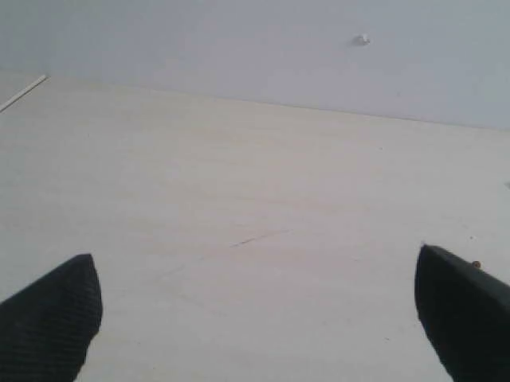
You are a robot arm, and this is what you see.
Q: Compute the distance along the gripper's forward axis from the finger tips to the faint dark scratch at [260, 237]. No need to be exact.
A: 25cm
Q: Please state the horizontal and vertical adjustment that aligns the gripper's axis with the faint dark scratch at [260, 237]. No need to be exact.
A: right 1cm, then down 13cm
